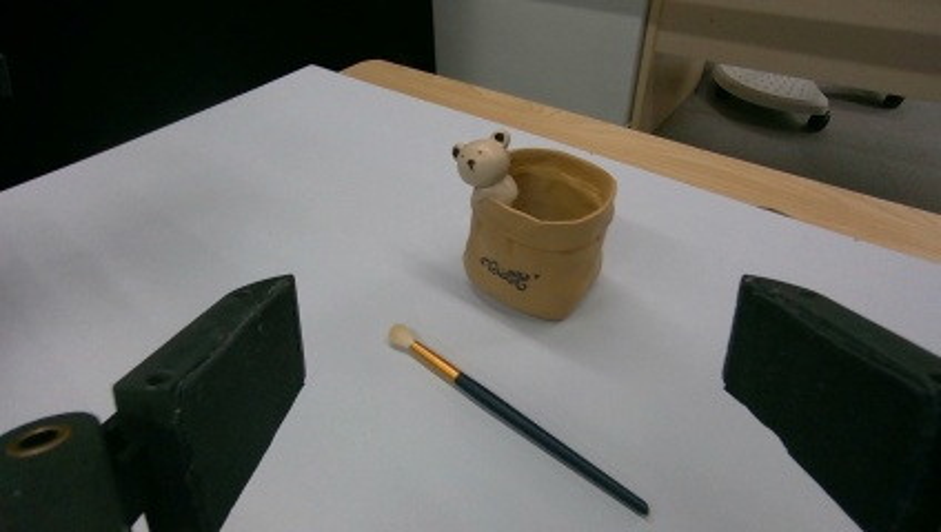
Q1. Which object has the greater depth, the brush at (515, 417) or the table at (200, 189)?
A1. table

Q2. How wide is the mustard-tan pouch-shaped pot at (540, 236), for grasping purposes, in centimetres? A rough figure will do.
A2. 7

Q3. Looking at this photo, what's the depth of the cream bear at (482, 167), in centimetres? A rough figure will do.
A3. 24

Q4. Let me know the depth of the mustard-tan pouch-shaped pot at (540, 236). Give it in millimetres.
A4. 242

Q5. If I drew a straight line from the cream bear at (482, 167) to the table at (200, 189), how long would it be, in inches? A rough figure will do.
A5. 12

